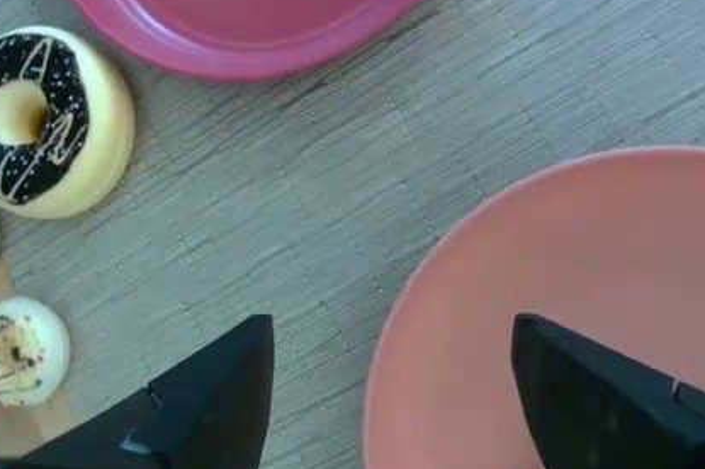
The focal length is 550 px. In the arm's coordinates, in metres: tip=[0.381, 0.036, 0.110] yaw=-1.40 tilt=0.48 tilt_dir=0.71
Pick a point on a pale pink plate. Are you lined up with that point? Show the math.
Pale pink plate: pixel (695, 271)
Where the gripper would land: (450, 318)
Gap right in the picture ≈ 0.083 m
Gap up in the picture ≈ 0.017 m
Picture right, in the arm's axes = (cos(yaw), sin(yaw)) = (cos(-1.40), sin(-1.40)) = (0.170, -0.985)
Picture up, in the arm's axes = (-sin(yaw), cos(yaw)) = (0.985, 0.170)
Move = gap right × picture right + gap up × picture up = 0.083 × (0.170, -0.985) + 0.017 × (0.985, 0.170) = (0.031, -0.079) m
Target = tip + move = (0.381, 0.036) + (0.031, -0.079) = (0.412, -0.043) m
Distance to move = √(0.031² + (-0.079)²) = 0.085 m
Lined up (within 0.02 m)? 0.085 ≥ 0.02, so no
